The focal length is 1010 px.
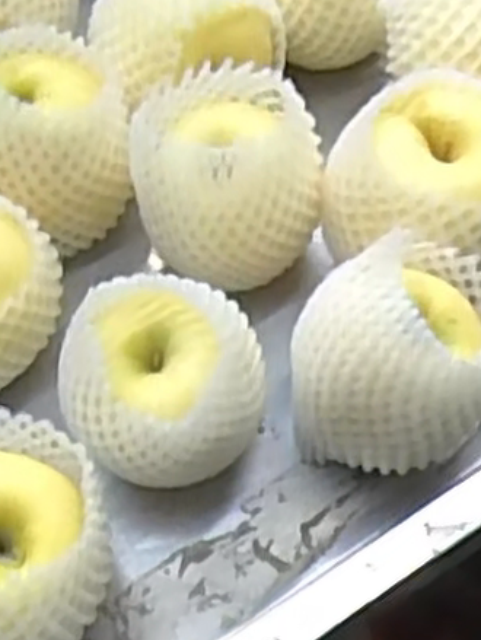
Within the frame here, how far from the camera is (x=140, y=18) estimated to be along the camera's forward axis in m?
0.507

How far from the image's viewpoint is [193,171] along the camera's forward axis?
0.456 metres

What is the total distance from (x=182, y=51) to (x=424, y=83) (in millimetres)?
116

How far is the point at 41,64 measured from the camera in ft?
1.640

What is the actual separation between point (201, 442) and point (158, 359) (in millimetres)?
41

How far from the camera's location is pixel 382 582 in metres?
0.403

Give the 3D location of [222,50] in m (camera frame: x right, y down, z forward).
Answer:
(-0.010, -0.130, 0.516)

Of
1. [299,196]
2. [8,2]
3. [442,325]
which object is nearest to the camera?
[442,325]

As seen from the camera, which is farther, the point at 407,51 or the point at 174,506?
the point at 407,51

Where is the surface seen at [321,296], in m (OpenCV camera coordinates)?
(0.034, -0.009, 0.431)

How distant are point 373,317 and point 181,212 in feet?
0.361

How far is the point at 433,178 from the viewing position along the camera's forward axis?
1.461ft

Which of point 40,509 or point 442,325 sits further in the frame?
point 442,325

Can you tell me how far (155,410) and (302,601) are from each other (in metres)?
0.098

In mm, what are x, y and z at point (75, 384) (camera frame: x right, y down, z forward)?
(-68, 26, 414)

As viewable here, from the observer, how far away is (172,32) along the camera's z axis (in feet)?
1.640

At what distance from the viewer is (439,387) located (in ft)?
1.298

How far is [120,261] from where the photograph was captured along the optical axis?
1.760 ft

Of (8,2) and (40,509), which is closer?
(40,509)

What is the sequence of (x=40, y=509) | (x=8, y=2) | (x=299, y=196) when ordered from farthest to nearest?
(x=8, y=2) → (x=299, y=196) → (x=40, y=509)

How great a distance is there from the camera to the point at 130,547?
0.442 metres

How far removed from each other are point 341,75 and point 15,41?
189mm
